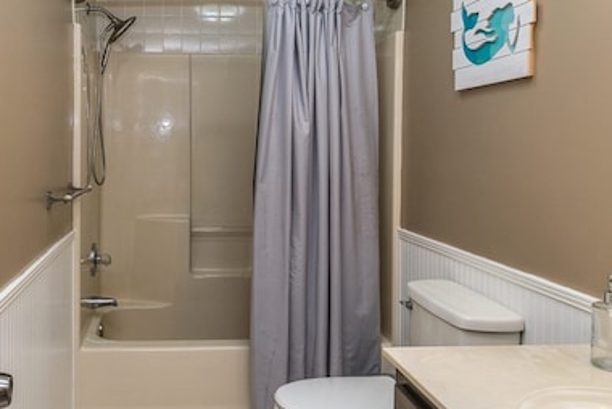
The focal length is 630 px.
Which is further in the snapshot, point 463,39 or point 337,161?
point 337,161

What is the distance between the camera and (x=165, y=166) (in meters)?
3.29

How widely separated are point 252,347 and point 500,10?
1.60 metres

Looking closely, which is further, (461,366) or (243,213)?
(243,213)

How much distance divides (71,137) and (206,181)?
92cm

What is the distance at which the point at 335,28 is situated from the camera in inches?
104

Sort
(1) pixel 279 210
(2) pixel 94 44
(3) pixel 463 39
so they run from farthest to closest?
(2) pixel 94 44 → (1) pixel 279 210 → (3) pixel 463 39

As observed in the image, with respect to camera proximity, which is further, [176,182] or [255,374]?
[176,182]

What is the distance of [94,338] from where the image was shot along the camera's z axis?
2.84m

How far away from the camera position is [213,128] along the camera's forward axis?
10.9 feet

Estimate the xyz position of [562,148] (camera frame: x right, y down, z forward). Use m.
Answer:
(0.62, -0.14, 1.58)

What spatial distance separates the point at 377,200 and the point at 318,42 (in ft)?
2.30

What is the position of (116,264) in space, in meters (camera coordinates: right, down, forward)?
(-0.99, 0.32, 3.28)

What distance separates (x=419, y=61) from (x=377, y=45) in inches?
18.5

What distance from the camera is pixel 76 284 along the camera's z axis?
2629 millimetres

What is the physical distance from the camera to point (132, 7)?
3.17m

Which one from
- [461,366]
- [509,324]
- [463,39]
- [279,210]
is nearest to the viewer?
[461,366]

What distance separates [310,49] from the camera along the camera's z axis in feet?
8.53

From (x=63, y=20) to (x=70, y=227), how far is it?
82 cm

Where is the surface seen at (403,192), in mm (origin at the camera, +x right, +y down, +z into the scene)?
(398, -51, 2644)

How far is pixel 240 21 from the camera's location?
330 centimetres

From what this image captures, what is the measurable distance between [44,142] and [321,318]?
1.29m

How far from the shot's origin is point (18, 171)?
5.32 ft
